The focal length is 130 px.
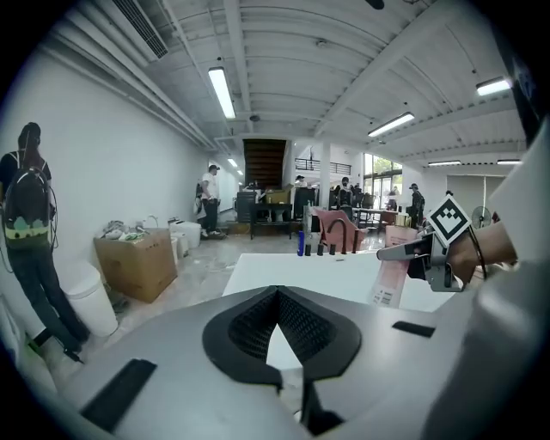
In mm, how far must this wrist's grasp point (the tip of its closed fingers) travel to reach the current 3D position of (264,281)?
669

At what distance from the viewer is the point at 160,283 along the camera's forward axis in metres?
1.047

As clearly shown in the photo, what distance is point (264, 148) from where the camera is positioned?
12.394 ft

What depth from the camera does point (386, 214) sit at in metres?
3.474

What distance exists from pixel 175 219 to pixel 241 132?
2735 millimetres

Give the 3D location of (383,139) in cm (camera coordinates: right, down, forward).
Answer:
(301.3, -222.7, 258.2)

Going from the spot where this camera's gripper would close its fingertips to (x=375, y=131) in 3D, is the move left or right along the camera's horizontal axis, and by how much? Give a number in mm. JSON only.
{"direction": "right", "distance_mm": 2130}

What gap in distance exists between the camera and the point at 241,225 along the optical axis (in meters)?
3.346

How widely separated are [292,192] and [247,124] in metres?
2.201

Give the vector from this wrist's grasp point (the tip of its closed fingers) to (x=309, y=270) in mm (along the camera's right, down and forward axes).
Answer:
(226, 270, 688)

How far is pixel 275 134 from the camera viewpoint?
3017 mm

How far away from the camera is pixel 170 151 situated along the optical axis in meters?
2.121

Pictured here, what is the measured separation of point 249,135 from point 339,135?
8.267ft

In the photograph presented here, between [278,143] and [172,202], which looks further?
[278,143]

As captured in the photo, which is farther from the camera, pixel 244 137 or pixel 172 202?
pixel 244 137

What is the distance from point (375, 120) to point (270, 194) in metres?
3.100

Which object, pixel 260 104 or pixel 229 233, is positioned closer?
pixel 260 104

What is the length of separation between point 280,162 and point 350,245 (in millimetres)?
3690

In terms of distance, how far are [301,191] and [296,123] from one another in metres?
1.799

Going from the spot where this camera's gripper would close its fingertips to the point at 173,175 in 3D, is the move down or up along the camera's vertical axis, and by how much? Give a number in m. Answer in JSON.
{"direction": "up", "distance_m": 1.025}

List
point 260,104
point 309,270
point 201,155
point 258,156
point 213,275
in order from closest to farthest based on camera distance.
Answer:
point 309,270
point 213,275
point 260,104
point 201,155
point 258,156

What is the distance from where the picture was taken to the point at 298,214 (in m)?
3.702

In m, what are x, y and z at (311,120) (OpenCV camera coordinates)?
(0.909, -2.415, 2.619)

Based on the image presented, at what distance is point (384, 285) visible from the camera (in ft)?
0.695

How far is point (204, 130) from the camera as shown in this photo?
277.6 cm

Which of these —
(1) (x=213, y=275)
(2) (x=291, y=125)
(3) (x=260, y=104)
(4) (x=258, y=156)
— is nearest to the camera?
(1) (x=213, y=275)

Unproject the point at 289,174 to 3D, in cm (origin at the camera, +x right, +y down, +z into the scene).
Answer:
(47.0, -142.9, 382.9)
